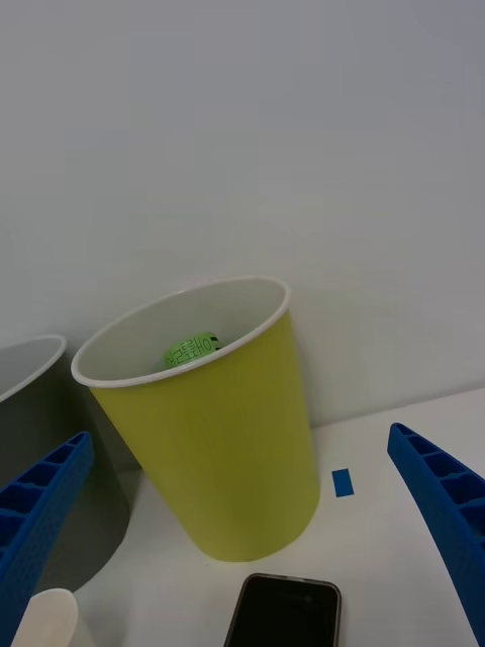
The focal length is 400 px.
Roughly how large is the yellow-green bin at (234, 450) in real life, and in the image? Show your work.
Physical span: about 27.8 cm
Edges: (175, 293), (214, 557)
Apparent span = sqrt((214 - 175)^2 + (557 - 293)^2) = 267 px
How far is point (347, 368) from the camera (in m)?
0.496
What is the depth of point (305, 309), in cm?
46.2
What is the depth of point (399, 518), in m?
0.373
